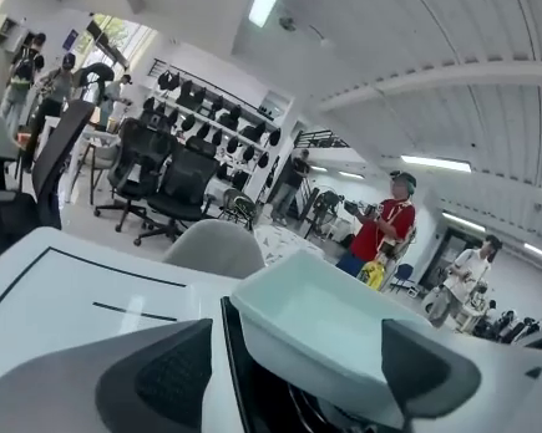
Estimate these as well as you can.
Seen from the camera, point [329, 289] lies at a depth of 0.22 m.
In the comparison between point [234, 162] and point [427, 93], the closer to the camera is point [427, 93].
From the lens, point [190, 172] is about 2.03 m away.
Point [241, 75] appears at a camera distance of 7.31 m.
From the lens, point [163, 101] is about 2.33 m away.
In this image, the depth of point [227, 161] is roughly 2.85 m.
A string stretched from point [427, 93] to point [241, 75] would measure 7.96 m.
